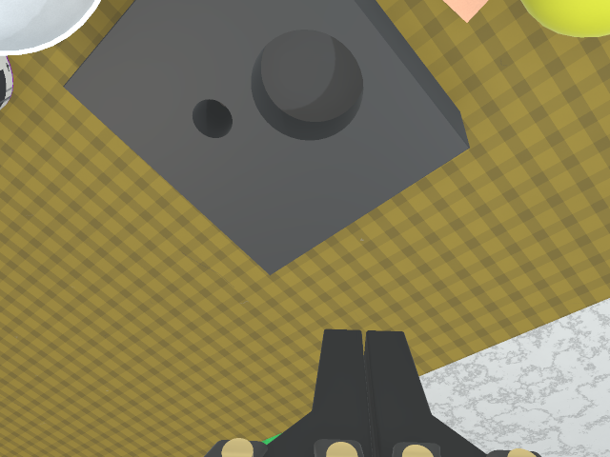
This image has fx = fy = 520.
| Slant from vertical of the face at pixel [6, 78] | 0 degrees |
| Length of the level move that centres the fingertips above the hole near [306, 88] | 3.5 centimetres |
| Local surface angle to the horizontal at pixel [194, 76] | 0 degrees |
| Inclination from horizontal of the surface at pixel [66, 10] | 56 degrees |
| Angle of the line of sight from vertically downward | 36 degrees |
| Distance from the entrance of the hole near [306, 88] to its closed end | 2.4 centimetres |
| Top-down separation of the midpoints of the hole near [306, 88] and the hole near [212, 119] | 5.2 centimetres |
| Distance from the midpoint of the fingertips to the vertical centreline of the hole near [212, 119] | 8.6 centimetres |
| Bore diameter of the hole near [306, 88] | 5.5 centimetres |
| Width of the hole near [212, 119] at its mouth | 2.1 centimetres |
